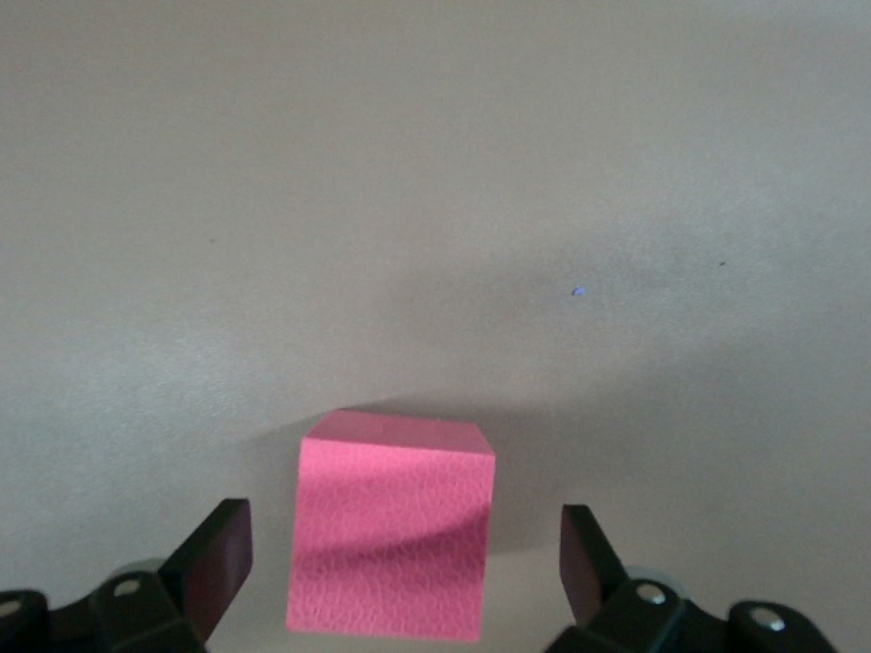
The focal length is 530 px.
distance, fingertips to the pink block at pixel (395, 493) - 0.5 inches.
